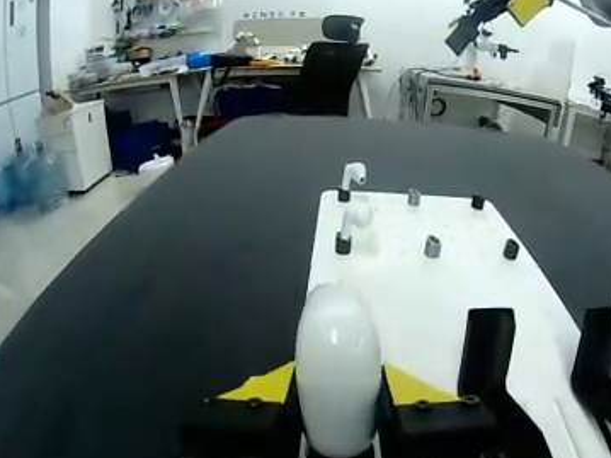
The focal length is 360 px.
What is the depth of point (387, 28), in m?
2.614
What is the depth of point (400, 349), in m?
0.165
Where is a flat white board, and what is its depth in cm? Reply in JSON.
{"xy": [456, 288], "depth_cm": 20.7}
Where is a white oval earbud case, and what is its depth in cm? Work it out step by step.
Position in the image: (337, 354)
Endpoints: (296, 371), (380, 371)
Apparent size = 380 - 296 = 84 px
True size ≈ 2.3 cm
Distance from the camera = focal length * true size / apparent size = 360 * 2.3 / 84 = 9.9 cm
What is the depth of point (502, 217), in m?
0.315
